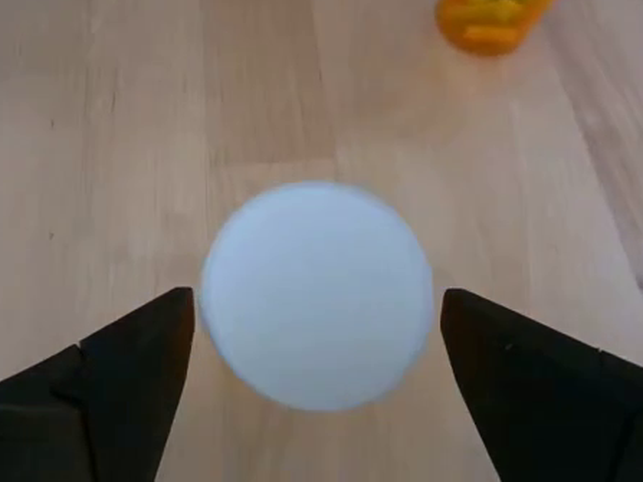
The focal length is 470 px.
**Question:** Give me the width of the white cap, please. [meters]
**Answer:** About 0.046 metres.

